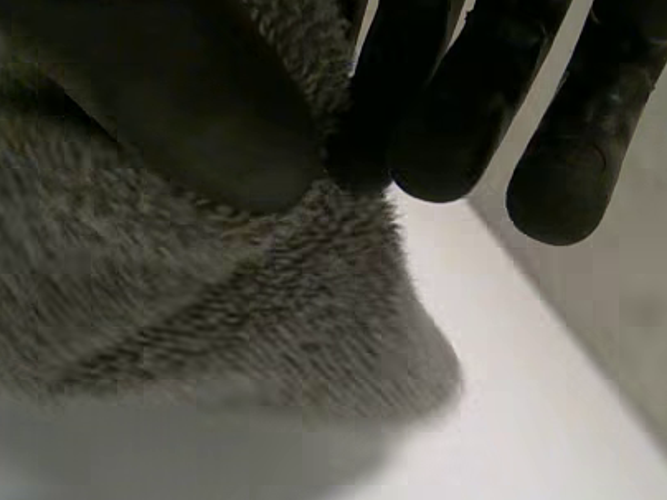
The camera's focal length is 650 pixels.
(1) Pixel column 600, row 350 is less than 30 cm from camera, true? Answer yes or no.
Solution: no
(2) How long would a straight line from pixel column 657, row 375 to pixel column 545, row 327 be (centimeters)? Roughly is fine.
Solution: 12
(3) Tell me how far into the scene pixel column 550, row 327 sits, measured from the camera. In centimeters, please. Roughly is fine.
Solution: 62
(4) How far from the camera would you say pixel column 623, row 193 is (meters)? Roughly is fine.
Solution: 0.63
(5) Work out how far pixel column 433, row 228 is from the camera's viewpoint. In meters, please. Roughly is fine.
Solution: 0.62
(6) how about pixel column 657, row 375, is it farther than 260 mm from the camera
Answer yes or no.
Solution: yes
